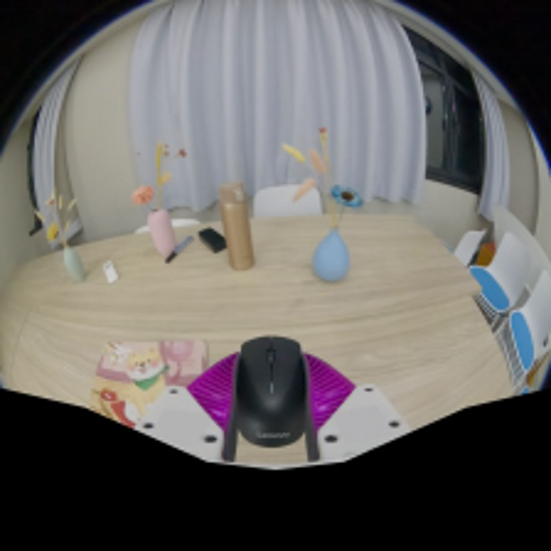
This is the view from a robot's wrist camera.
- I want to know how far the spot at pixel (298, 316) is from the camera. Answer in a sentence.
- The camera is 42.3 centimeters from the spot at pixel (298, 316).
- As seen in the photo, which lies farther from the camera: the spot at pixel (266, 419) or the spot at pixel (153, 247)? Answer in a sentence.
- I think the spot at pixel (153, 247).
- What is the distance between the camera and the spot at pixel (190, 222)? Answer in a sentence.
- That's 79.7 centimeters.
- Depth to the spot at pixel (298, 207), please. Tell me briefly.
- Maybe 111.5 centimeters.
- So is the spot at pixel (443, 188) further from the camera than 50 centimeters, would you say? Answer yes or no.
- Yes.
